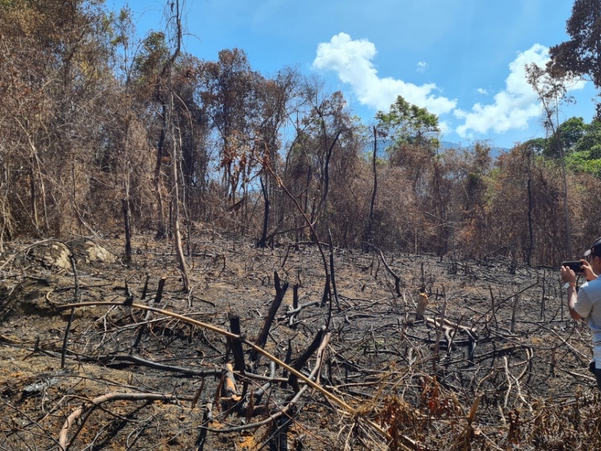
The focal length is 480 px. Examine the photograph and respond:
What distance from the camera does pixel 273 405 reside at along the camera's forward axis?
10.6 ft

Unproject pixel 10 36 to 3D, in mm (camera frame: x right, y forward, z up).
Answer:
(-5545, 9314, 3618)

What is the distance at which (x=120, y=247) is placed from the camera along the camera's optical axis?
9338mm

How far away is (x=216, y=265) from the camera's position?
8.46 meters

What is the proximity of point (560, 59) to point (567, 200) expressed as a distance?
15.5 feet

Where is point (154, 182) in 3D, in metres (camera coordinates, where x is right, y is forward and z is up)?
(-4.00, 13.29, 1.19)

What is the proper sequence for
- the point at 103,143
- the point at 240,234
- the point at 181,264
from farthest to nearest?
the point at 240,234
the point at 103,143
the point at 181,264

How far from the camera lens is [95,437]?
2733mm

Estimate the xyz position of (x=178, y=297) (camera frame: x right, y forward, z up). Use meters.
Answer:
(-1.51, 6.04, -0.89)

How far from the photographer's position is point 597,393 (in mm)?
3537

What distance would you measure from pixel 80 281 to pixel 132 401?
330cm

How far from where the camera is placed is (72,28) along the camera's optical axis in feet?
37.8

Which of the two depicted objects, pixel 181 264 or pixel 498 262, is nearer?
pixel 181 264

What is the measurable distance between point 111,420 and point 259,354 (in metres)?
1.50

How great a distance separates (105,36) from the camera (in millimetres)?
13292

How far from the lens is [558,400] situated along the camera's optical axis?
4.05 metres

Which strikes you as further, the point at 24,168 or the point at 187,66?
the point at 187,66

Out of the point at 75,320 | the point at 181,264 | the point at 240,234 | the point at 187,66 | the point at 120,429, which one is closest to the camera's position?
the point at 120,429

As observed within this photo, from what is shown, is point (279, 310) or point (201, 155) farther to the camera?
point (201, 155)

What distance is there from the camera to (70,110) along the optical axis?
9.71 m

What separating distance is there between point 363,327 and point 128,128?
9.21 m

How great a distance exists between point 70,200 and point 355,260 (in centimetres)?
623

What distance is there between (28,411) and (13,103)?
5435mm
